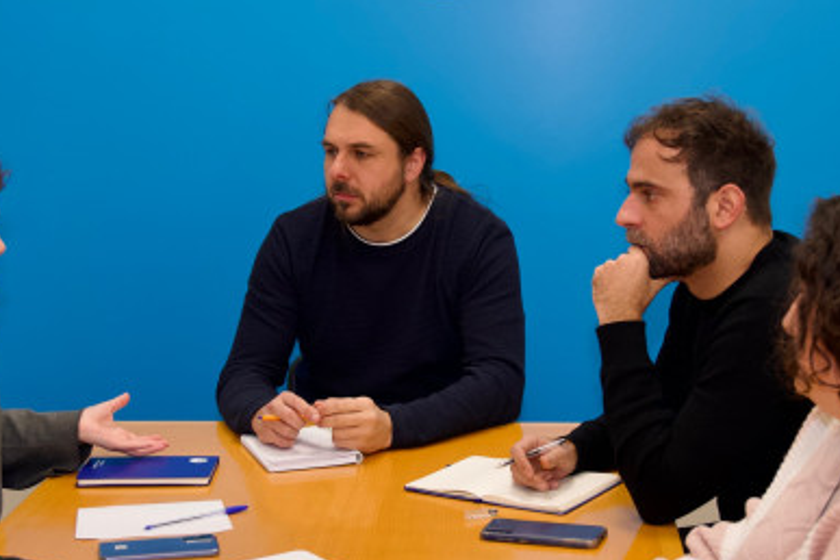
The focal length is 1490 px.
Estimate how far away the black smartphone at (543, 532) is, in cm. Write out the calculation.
Opposite edges: (481, 529), (606, 538)
Real size across the line of sight ≈ 19.0 cm
Size in pixels = √((606 − 481)² + (538 − 529)²) = 125 px
Depth = focal length × real size / size in pixels = 1490 × 19.0 / 125 = 226.5 cm
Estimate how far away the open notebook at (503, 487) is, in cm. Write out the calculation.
Opposite edges: (405, 489), (619, 478)
Real size across the line of sight ≈ 36.9 cm
Size in pixels = √((619 − 405)² + (489 − 478)²) = 214 px
Depth = focal length × real size / size in pixels = 1490 × 36.9 / 214 = 256.9 cm
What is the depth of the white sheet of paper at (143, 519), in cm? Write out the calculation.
Opposite edges: (75, 525), (228, 515)
Real size across the line of sight ≈ 24.8 cm
Size in pixels = √((228 − 75)² + (525 − 515)²) = 153 px
Depth = focal length × real size / size in pixels = 1490 × 24.8 / 153 = 241.5 cm
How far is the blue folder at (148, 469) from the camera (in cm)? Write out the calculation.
Opposite edges: (77, 471), (216, 469)
Real size across the line of sight ≈ 25.2 cm
Size in pixels = √((216 − 77)² + (471 − 469)²) = 139 px
Depth = focal length × real size / size in pixels = 1490 × 25.2 / 139 = 270.1 cm
